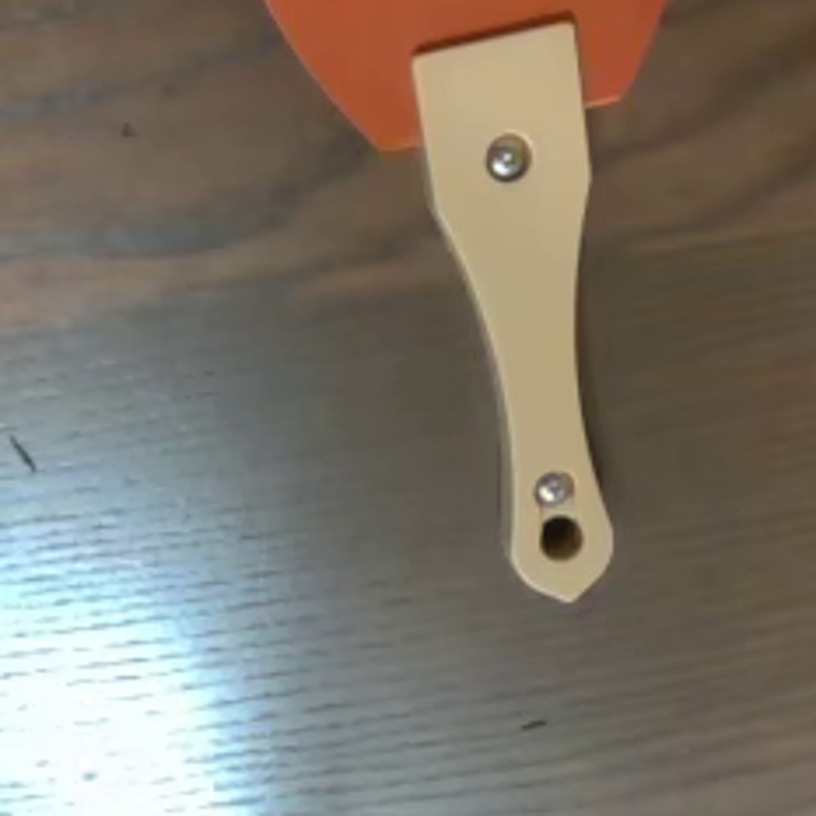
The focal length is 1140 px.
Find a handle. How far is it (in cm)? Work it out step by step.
Position in the image: (495, 85)
Endpoints: (493, 39), (569, 601)
Size in pixels = sqrt((569 - 493)^2 + (601 - 39)^2) = 567 px
True size: about 12.7 cm
Depth = focal length * true size / size in pixels = 1140 * 12.7 / 567 = 25.5 cm
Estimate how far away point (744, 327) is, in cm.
26.9
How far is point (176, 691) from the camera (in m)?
0.30
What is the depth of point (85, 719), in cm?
30.2
